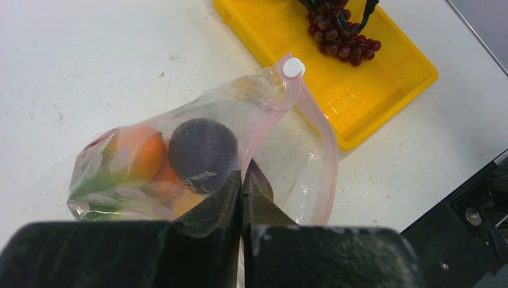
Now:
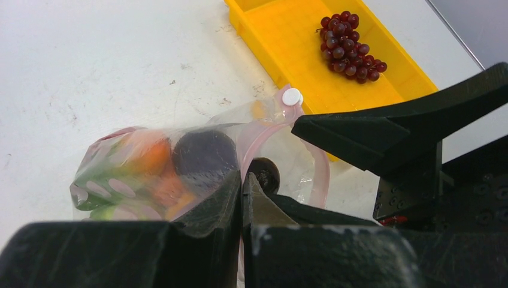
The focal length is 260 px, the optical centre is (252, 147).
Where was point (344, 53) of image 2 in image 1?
[337, 35]
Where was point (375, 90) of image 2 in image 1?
[370, 72]
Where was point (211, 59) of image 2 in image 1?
[201, 48]
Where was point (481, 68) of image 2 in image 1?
[482, 45]
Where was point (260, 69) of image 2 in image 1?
[253, 56]
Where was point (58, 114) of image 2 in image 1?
[43, 114]
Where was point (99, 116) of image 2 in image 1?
[86, 114]
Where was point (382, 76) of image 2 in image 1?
[377, 56]
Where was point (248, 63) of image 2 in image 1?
[240, 50]
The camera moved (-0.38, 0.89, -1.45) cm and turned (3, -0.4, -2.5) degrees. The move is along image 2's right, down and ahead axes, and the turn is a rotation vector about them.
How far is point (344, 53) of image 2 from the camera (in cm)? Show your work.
Match in image 1: (337, 35)
Lens distortion: small
With the camera's turn undone = (337, 35) rotated by (-3, 0.4, 2.5) degrees = (342, 54)
Parallax in x = 342 - 344 = -2 px, too small to triangulate
Estimated depth ≈ 47.7 cm
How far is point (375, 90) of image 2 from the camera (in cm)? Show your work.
Match in image 1: (370, 72)
Lens distortion: small
With the camera's turn undone = (370, 72) rotated by (-3, 0.4, 2.5) degrees = (373, 91)
Parallax in x = 373 - 375 = -2 px, too small to triangulate
Estimated depth ≈ 51.6 cm
